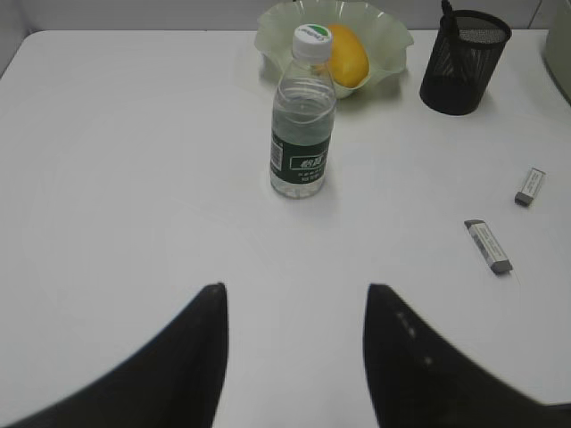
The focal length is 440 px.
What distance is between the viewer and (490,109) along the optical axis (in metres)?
0.581

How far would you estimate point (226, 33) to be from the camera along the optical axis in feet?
2.200

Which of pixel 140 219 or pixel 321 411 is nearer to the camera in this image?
pixel 321 411

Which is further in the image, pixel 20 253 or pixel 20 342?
pixel 20 253

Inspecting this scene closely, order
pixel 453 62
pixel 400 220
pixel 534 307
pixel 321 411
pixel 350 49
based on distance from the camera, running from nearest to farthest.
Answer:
pixel 321 411 → pixel 534 307 → pixel 400 220 → pixel 453 62 → pixel 350 49

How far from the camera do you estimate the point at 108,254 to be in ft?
1.322

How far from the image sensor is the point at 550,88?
0.620 meters

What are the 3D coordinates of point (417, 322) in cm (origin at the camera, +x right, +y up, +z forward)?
(2.9, -2.7, 9.5)

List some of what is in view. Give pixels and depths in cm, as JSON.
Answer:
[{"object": "bottle", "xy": [302, 116], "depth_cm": 38.4}, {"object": "plate", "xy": [388, 41], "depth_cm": 60.9}]

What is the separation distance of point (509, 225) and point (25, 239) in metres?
0.472

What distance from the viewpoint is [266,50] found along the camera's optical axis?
56.4 cm

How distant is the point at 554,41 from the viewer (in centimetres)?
63.4

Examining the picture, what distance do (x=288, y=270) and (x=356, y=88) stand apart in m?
0.250

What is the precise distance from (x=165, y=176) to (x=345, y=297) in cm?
22.8

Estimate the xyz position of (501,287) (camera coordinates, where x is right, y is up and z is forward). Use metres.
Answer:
(0.197, -0.082, 0.403)

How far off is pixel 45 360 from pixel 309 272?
0.222 meters

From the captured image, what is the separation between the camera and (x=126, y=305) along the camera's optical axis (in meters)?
0.372

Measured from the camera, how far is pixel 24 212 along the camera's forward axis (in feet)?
1.408
